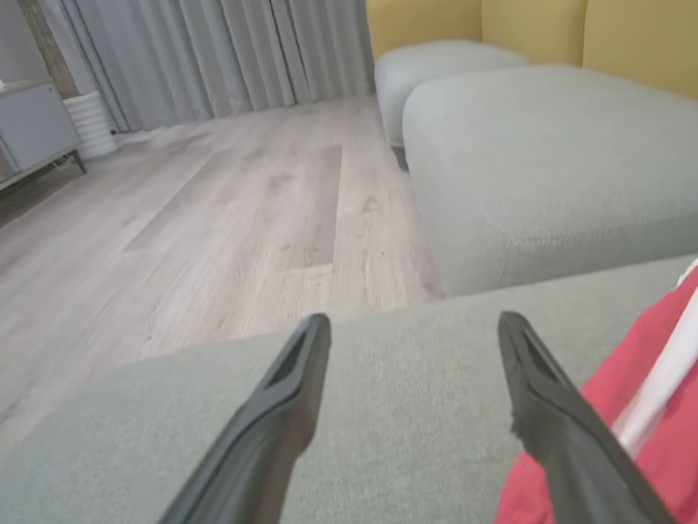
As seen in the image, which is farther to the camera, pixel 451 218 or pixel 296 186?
pixel 296 186

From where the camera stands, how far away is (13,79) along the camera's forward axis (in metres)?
2.625

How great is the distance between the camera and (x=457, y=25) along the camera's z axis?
2323 millimetres

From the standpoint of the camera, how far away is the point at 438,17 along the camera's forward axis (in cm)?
233.4

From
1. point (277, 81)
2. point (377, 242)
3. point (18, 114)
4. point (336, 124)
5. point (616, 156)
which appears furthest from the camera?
point (277, 81)

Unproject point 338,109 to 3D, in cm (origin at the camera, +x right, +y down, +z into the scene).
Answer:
(-6.0, -99.6, 292.9)

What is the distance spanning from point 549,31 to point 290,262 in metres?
1.212

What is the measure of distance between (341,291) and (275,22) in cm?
273.2

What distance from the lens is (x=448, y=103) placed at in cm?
102.6

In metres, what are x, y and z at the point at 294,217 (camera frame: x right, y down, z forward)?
(-0.178, -0.149, 1.502)

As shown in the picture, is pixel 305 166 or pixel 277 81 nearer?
pixel 305 166

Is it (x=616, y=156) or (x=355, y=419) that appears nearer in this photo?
(x=355, y=419)

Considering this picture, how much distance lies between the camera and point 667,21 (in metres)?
0.901

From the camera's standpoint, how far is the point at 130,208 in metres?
1.909

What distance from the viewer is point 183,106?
3.398 metres

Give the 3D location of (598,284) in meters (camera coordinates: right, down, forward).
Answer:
(0.193, 0.017, 0.310)

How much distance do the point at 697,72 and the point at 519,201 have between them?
67.6 centimetres

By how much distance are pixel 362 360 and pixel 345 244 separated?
0.978 meters

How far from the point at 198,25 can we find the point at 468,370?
11.540 feet

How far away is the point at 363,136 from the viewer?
88.15 inches

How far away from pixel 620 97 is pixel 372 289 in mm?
661

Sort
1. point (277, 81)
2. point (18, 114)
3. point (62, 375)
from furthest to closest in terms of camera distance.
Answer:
point (277, 81)
point (18, 114)
point (62, 375)

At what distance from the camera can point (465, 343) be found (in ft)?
0.921
